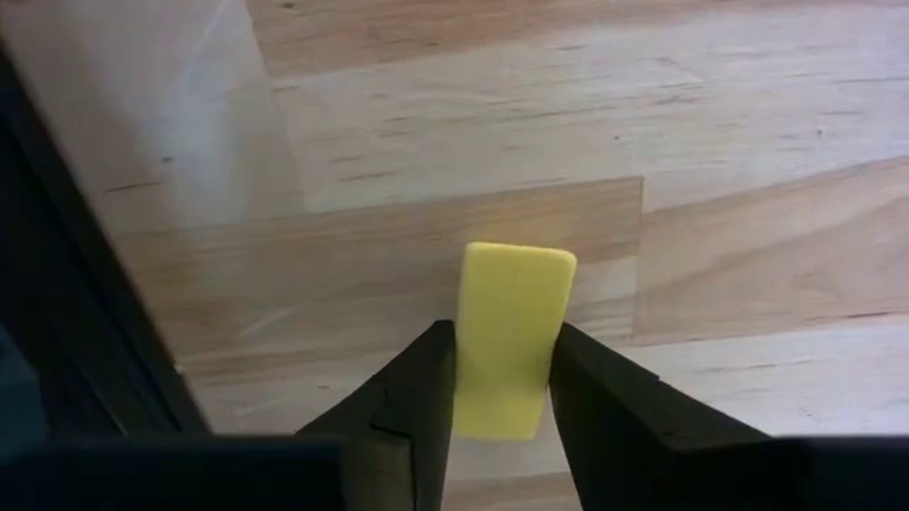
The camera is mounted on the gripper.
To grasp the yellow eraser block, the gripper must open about 0.8 inches.
